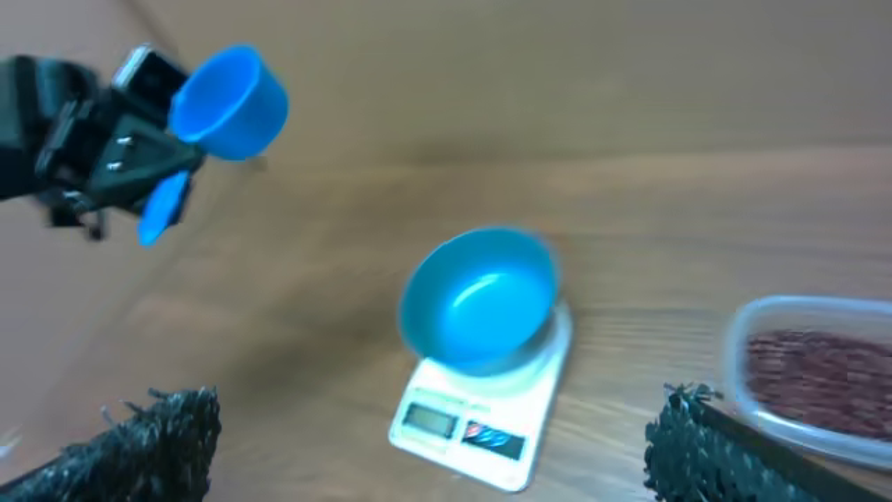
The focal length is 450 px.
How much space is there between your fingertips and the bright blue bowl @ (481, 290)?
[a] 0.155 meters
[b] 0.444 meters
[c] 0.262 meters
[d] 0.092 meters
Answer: b
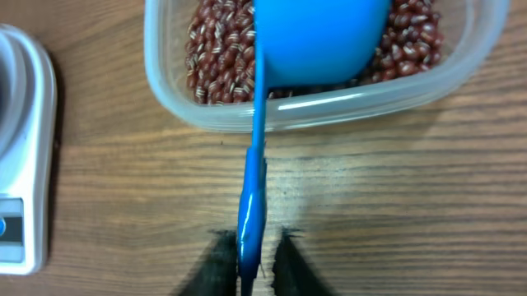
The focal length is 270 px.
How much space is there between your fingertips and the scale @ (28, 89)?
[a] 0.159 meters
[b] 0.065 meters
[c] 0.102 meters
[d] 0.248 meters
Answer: d
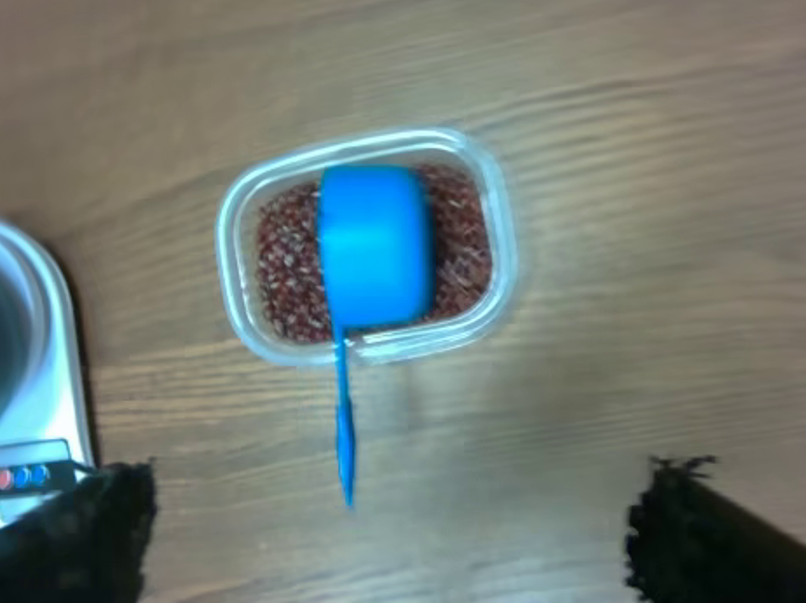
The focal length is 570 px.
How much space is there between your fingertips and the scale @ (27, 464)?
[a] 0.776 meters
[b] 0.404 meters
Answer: b
